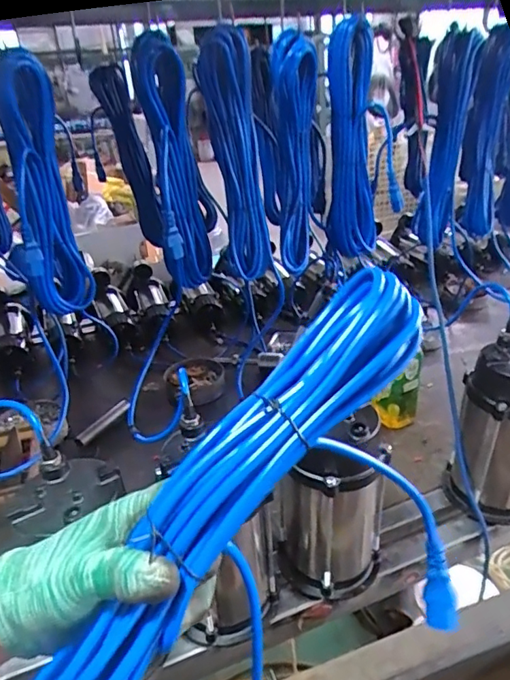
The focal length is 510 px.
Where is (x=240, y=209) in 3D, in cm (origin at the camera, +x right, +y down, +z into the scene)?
(-2.1, -18.9, 74.3)

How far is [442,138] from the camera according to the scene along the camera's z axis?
0.86 m

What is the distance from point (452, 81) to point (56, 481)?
0.81m

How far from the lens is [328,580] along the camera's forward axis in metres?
0.67

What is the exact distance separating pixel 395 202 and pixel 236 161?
0.831 ft

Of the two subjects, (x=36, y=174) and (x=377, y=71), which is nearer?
(x=36, y=174)

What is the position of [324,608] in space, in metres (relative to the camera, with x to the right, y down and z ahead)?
(0.092, 0.358, 0.684)

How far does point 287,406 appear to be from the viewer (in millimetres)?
313

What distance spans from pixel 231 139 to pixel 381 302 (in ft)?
1.69

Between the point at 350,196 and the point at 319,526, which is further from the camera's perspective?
the point at 350,196

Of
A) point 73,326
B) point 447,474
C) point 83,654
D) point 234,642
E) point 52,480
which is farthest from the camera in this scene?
point 73,326

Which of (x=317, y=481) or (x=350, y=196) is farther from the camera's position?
(x=350, y=196)

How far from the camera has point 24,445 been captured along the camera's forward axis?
95.6 centimetres

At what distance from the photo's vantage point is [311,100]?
0.76m

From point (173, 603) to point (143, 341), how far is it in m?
1.07

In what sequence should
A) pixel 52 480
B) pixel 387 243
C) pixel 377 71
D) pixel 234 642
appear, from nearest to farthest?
pixel 52 480 < pixel 234 642 < pixel 377 71 < pixel 387 243

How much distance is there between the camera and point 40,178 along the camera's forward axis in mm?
735

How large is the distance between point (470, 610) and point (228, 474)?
1.717 feet

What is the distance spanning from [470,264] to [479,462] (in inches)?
34.03

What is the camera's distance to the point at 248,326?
1.32m

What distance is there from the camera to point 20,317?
4.362 feet

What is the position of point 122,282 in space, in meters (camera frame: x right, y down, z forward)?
(-0.472, -0.204, 1.819)

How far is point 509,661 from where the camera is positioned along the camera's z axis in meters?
0.69
